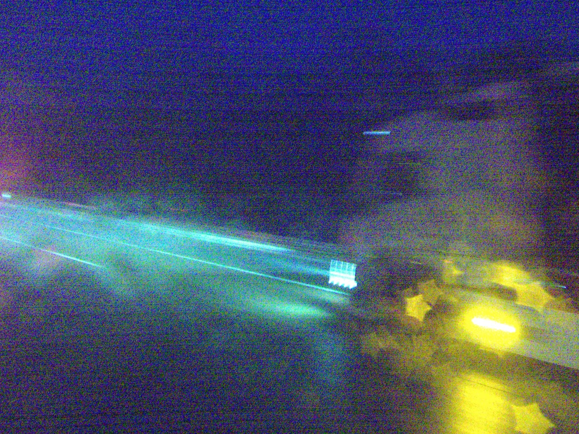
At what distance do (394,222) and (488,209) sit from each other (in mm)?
1324

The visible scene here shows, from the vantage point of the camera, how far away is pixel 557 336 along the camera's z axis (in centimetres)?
453

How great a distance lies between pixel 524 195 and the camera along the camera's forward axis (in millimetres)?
4863

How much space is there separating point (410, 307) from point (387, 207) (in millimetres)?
1575

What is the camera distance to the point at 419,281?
17.8 ft

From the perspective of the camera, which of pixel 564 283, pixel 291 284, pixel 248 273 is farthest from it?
pixel 248 273

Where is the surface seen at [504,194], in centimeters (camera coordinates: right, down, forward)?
(299, -30, 498)

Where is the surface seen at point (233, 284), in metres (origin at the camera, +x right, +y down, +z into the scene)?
(-1.35, 1.56, 8.51)

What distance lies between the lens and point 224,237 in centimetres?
1579

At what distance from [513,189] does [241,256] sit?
1193 cm

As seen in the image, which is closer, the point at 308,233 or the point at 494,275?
the point at 494,275

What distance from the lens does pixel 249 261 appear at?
594 inches

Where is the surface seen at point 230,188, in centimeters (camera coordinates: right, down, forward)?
(-680, -307, 4103)

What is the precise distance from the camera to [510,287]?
4.81m

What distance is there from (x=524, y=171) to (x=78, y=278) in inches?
307

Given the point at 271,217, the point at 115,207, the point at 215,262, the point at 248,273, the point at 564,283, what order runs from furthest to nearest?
the point at 271,217, the point at 115,207, the point at 215,262, the point at 248,273, the point at 564,283

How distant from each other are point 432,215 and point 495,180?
948 mm

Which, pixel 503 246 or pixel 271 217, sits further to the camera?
pixel 271 217

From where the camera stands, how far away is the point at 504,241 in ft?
16.2

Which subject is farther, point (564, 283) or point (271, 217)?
point (271, 217)

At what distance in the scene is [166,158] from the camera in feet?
149

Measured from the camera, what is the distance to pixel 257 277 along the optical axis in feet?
34.0

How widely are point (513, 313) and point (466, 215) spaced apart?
140 centimetres
